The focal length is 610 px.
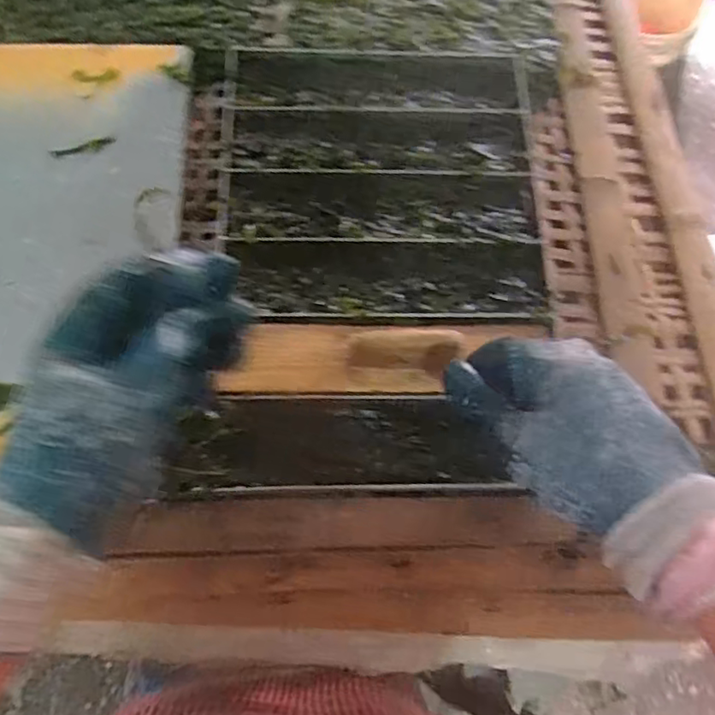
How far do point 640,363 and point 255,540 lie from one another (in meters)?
0.298

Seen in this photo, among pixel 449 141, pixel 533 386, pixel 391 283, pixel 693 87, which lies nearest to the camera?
pixel 533 386

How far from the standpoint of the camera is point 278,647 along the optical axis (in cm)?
51.9

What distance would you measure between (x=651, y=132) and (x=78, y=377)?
565 mm

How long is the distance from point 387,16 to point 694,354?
39.2cm

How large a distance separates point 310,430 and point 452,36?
378 mm

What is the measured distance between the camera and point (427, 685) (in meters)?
0.920

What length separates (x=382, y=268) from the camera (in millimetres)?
448

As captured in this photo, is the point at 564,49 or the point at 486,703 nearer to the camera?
the point at 564,49

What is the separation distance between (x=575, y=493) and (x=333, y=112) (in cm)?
35.7

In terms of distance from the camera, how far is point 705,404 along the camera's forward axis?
478 millimetres

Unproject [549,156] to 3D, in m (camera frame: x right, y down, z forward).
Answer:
(0.167, -0.174, 0.530)

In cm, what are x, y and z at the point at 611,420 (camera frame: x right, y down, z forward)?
(12.0, 3.0, 28.8)

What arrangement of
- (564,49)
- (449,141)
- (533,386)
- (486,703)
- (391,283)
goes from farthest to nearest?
(486,703) → (564,49) → (449,141) → (391,283) → (533,386)

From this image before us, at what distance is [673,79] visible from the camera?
1805mm

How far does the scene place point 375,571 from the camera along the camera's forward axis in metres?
0.437

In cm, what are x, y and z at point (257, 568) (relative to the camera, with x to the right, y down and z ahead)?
(-7.0, 14.7, 42.6)

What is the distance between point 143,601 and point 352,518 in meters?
0.177

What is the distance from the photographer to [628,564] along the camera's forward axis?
27.1cm

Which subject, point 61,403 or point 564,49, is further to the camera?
point 564,49

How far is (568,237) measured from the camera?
0.503 metres

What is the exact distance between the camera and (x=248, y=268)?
43.0cm

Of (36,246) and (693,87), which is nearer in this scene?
(36,246)
